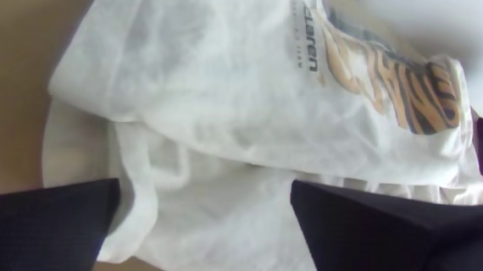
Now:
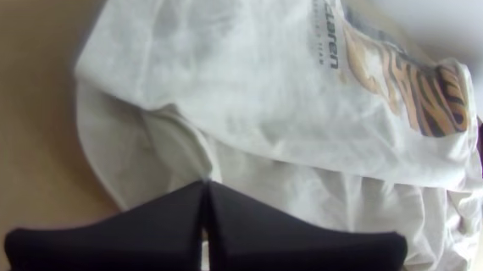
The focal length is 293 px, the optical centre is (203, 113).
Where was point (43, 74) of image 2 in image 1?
[25, 91]
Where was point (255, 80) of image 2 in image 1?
[226, 87]
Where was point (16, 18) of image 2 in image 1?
[0, 38]
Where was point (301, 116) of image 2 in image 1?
[275, 120]
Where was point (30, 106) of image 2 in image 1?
[14, 120]
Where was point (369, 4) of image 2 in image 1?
[355, 4]
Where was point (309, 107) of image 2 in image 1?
[284, 111]
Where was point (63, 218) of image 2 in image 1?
hidden
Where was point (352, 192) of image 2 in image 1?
hidden
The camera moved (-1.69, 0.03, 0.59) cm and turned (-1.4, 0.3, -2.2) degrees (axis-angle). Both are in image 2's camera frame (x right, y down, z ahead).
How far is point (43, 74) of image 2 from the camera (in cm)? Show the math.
Same point in image 1: (25, 91)
Lens distortion: too large to triangulate
Depth ≈ 13.7 cm
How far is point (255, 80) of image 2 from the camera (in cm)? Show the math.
Same point in image 1: (226, 87)
Lens distortion: small
Corrected for the turn = (226, 87) rotated by (1.4, -0.3, 2.2) degrees = (226, 81)
Disparity in x = 226 - 255 = -29 px
Pixels from centre = 226 - 203 = 23 px
Depth = (focal length × move right - pixels from centre × move ahead) / disparity = (293 × (-1.69) - 23 × 0.59) / (-29) = (-495.17 - 13.57) / (-29) = -508.74 / (-29) = 17.5 cm
